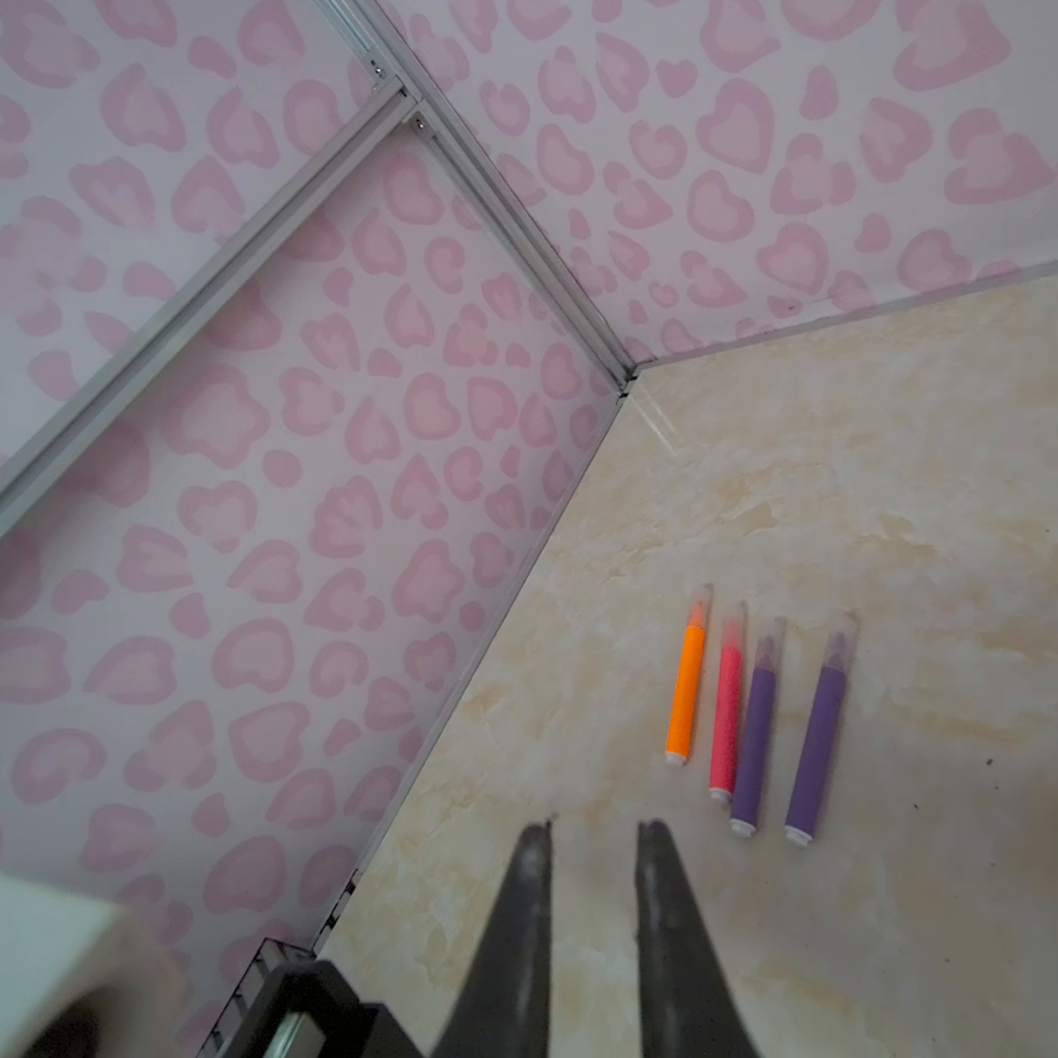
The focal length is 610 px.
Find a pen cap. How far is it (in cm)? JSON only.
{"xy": [840, 649], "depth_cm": 39.8}
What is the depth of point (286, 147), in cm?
59.9
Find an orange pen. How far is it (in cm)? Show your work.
Pixel: (681, 728)
Edges: (676, 764), (701, 589)
Size in the image = sqrt((701 - 676)^2 + (764 - 589)^2) = 177 px
True size ≈ 13.5 cm
Depth = focal length * true size / size in the image = 610 * 13.5 / 177 = 46.5 cm
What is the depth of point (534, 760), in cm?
51.4
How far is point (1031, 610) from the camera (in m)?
0.34
